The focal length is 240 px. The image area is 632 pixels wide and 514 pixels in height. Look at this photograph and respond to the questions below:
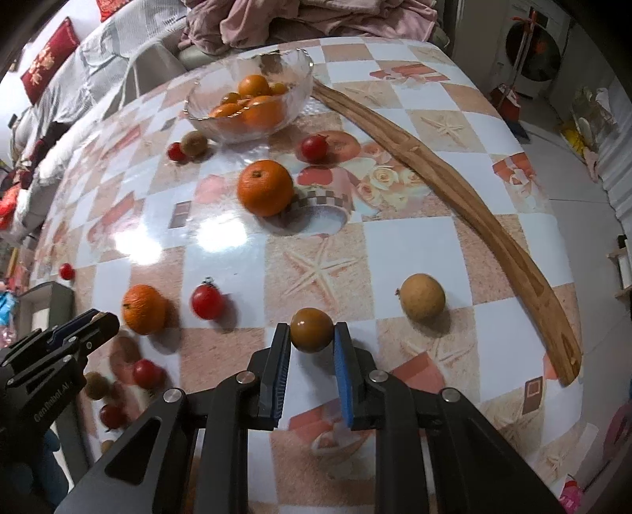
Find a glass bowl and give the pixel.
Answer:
(301,65)

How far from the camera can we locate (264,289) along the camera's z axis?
0.15 m

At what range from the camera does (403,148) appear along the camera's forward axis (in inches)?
6.20

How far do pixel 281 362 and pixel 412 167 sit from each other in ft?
0.52

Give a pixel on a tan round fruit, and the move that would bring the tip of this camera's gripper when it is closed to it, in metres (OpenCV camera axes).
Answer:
(423, 297), offset (0.057, -0.023, -0.015)

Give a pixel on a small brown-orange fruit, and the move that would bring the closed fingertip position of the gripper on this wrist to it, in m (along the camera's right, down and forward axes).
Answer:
(312, 331), offset (0.000, -0.009, -0.022)

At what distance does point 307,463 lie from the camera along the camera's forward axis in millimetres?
112

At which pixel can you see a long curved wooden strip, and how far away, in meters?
(454, 190), 0.140 meters

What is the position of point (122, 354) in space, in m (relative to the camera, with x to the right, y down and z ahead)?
(-0.157, 0.071, 0.150)

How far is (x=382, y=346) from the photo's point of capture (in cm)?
13.0

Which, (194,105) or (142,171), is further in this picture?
(142,171)

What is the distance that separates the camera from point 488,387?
0.11 metres

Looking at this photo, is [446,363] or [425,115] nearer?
[446,363]

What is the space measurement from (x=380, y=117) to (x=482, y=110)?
0.453 feet

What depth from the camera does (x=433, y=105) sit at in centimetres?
18.3

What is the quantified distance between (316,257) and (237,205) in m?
0.08

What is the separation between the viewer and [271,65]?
0.20 meters

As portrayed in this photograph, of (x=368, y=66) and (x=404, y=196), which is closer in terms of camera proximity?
(x=404, y=196)

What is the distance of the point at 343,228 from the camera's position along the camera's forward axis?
6.12 inches

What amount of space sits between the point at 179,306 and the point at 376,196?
16.0cm

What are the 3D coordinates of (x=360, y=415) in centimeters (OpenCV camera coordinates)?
(1.5, 4.3, 6.2)
